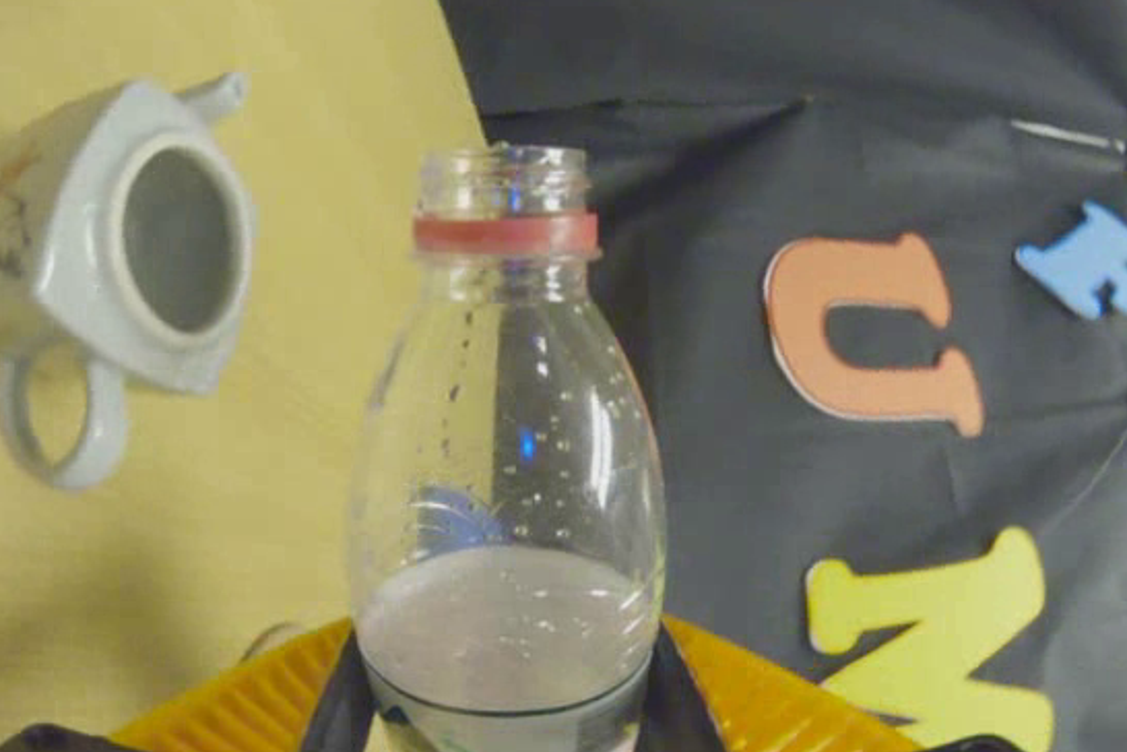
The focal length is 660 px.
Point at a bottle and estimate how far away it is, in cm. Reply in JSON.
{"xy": [510, 478], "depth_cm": 10.3}
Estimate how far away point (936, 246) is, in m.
0.90
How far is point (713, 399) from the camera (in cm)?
75.5
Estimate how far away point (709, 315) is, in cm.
82.6
